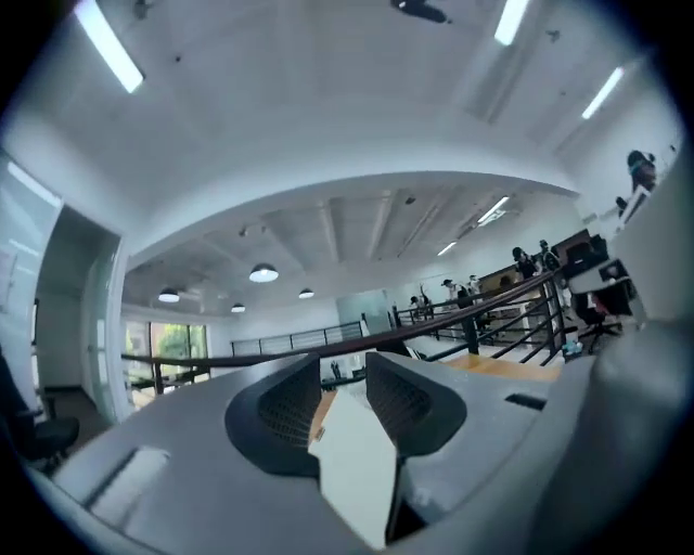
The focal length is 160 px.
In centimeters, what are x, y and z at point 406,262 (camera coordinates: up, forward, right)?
(52.5, 723.9, 282.1)

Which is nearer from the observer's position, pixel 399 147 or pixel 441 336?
pixel 399 147

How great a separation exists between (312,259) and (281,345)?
3.714 meters

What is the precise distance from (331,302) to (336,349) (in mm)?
5912

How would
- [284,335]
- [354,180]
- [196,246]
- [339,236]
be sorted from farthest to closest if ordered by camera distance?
[284,335] > [339,236] > [196,246] > [354,180]

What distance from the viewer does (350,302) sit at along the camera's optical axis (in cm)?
697.0

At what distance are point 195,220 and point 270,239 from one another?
9.938 ft

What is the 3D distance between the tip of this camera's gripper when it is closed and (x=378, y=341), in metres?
0.909

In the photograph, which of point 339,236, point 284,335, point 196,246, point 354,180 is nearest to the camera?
point 354,180

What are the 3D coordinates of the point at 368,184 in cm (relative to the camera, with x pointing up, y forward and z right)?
(75.4, 127.3, 19.9)

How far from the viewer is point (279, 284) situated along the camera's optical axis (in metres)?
6.585

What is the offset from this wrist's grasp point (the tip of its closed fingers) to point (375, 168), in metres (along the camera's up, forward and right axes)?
(0.919, 1.083, 0.247)

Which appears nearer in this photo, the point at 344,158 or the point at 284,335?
the point at 344,158

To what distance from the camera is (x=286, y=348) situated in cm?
612.6

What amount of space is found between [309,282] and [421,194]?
5.144 meters

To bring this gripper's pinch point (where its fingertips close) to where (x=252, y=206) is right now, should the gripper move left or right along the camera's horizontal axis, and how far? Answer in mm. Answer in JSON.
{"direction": "left", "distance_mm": 789}

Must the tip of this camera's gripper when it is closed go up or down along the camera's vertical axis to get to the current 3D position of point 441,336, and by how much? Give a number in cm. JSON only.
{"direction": "down", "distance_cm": 141.7}

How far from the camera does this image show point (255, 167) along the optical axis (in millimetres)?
1267

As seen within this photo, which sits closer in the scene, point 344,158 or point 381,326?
point 344,158

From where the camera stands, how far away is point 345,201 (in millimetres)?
3569

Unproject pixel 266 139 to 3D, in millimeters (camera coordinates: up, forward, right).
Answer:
(1464, 1374, -846)

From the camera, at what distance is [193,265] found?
3937 mm

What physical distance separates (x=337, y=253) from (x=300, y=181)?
486.3 centimetres

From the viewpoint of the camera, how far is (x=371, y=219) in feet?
14.530

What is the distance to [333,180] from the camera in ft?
3.862

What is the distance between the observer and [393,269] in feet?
23.370

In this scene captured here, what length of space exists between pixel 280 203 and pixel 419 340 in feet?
17.284
